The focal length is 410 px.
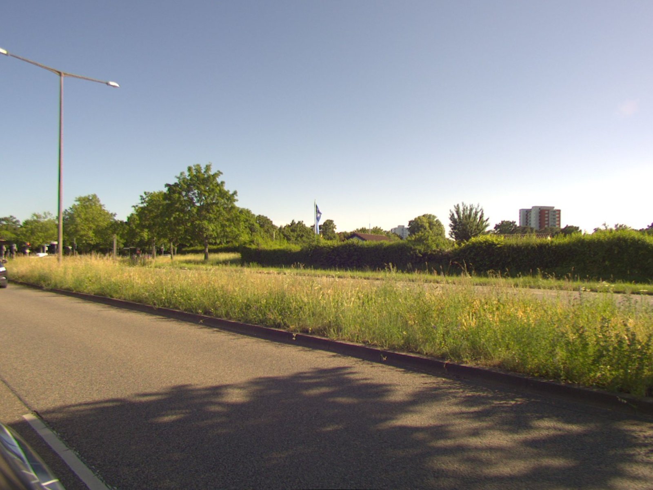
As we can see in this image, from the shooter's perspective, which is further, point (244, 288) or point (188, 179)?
point (188, 179)

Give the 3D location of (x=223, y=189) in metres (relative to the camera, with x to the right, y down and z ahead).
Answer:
(-14.04, -7.41, 56.33)

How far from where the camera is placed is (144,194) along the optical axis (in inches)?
2588

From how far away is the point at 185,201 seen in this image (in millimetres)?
50669

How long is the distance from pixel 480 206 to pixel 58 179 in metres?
29.6

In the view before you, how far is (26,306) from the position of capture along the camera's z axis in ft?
40.7

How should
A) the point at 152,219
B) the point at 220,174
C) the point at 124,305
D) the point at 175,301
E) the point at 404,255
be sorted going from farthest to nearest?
the point at 152,219 → the point at 220,174 → the point at 404,255 → the point at 124,305 → the point at 175,301

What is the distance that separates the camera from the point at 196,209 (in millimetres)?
50415

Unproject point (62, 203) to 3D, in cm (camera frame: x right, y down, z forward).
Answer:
(-1551, -239, 2446)

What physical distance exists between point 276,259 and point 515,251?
24.1 meters

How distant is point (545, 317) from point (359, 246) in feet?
95.0

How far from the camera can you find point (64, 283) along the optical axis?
55.3 ft

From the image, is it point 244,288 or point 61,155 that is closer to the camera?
point 244,288

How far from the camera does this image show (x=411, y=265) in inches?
1214

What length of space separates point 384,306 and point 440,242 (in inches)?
1528

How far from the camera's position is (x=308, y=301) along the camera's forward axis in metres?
8.73

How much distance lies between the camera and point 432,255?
100 feet

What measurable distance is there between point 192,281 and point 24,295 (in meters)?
8.95

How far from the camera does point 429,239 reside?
145 ft

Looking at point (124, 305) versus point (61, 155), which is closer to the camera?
point (124, 305)

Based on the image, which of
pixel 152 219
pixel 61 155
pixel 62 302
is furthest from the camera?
pixel 152 219

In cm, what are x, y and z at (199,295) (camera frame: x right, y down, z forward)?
(-322, 125, 1048)

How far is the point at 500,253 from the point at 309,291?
72.4ft
